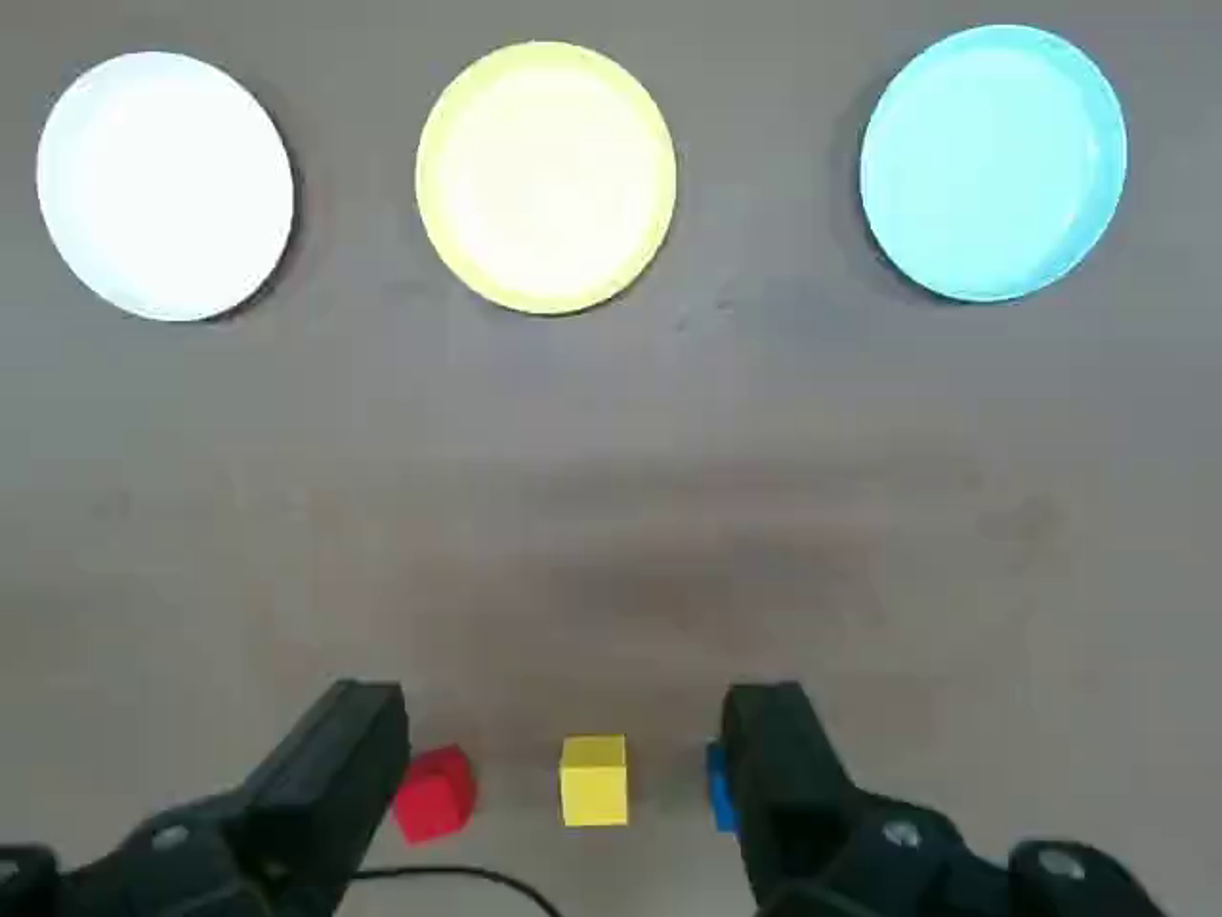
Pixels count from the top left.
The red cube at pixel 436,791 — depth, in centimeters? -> 55.6 cm
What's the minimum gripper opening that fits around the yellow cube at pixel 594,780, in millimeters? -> 53 mm
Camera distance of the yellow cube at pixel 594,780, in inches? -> 21.9 in
